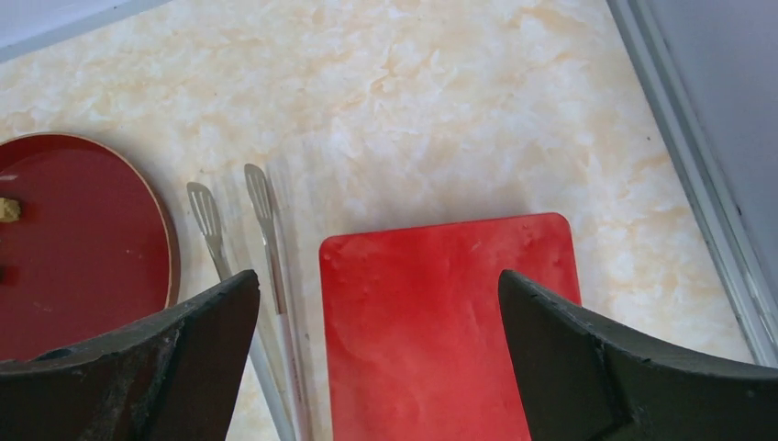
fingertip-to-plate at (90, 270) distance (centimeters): 41.5
